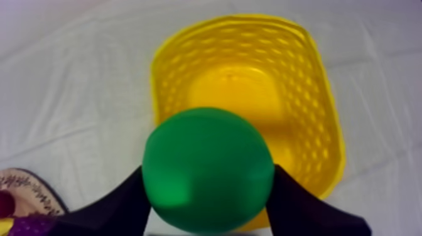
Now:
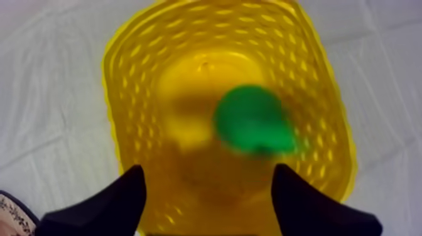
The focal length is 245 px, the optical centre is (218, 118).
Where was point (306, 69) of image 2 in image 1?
[310, 84]
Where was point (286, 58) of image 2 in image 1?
[295, 74]
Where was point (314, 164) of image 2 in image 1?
[312, 162]
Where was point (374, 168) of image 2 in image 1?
[367, 174]
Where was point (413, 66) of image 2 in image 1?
[407, 88]
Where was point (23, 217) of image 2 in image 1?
[46, 195]
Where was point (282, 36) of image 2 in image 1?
[293, 56]
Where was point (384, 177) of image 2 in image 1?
[376, 184]
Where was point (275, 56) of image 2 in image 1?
[287, 72]
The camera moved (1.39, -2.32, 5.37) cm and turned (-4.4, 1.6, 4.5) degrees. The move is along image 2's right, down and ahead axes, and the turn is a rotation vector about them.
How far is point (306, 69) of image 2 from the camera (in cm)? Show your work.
Match in image 1: (310, 84)
Lens distortion: too large to triangulate
Estimated depth ≈ 21.6 cm
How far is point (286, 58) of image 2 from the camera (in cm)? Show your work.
Match in image 1: (295, 74)
Lens distortion: too large to triangulate
Estimated depth ≈ 23.9 cm
